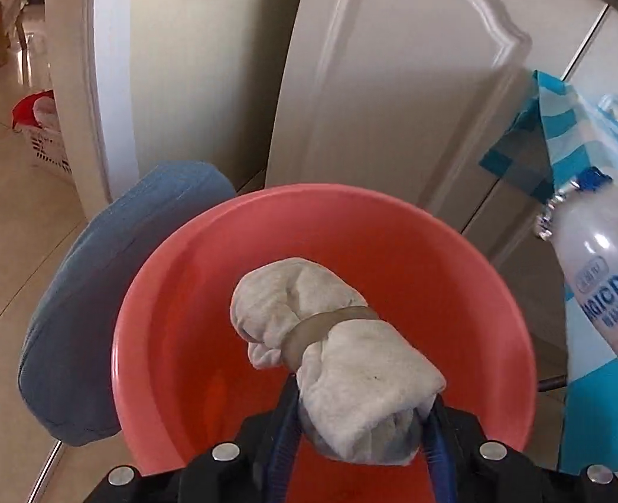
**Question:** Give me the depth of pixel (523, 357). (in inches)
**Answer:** 7.0 in.

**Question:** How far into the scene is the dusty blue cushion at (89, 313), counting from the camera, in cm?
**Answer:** 20.0 cm.

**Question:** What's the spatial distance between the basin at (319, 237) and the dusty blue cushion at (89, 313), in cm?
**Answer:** 16.3 cm.

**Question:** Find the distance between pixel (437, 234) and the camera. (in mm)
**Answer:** 227 mm.

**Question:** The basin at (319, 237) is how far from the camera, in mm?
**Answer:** 244 mm.

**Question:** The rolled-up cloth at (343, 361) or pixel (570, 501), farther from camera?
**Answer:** The rolled-up cloth at (343, 361).

